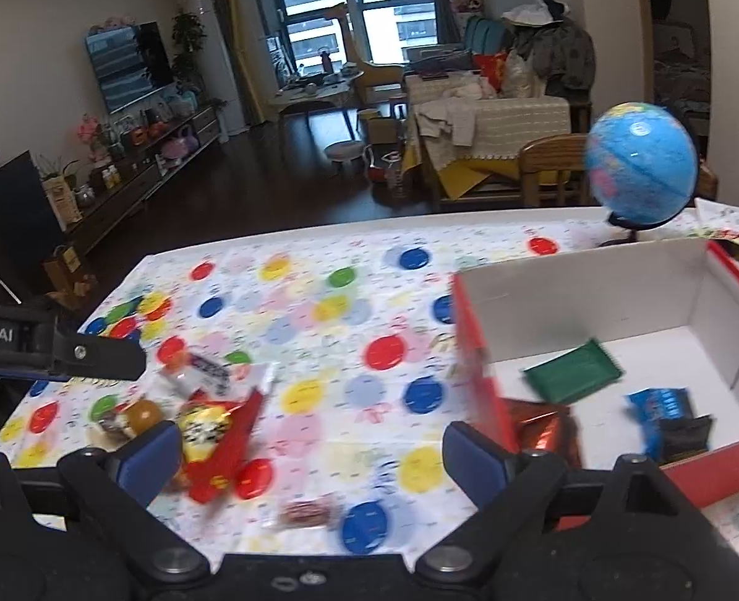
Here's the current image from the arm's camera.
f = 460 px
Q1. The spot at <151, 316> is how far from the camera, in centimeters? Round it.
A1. 59 cm.

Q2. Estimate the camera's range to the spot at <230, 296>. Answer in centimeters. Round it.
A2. 60 cm.

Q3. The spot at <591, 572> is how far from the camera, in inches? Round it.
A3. 2 in.

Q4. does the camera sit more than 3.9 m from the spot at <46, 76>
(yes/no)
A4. No.

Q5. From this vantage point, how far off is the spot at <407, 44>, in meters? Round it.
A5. 4.30 m.

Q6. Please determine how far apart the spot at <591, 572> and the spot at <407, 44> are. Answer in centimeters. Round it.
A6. 506 cm.

